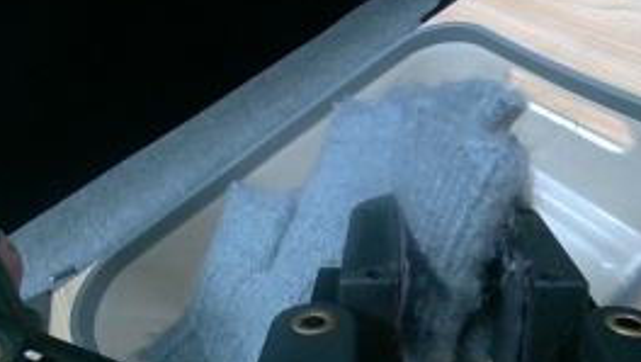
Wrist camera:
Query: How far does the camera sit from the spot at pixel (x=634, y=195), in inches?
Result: 10.1 in.
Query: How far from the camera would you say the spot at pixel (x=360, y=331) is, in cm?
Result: 7.5 cm.
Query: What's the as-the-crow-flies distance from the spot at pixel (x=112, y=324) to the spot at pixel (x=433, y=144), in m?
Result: 0.228 m.
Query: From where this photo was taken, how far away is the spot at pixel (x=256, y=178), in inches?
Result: 11.7 in.
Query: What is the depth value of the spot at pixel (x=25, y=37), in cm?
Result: 114.6 cm.
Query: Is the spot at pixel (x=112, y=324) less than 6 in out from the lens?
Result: Nope.
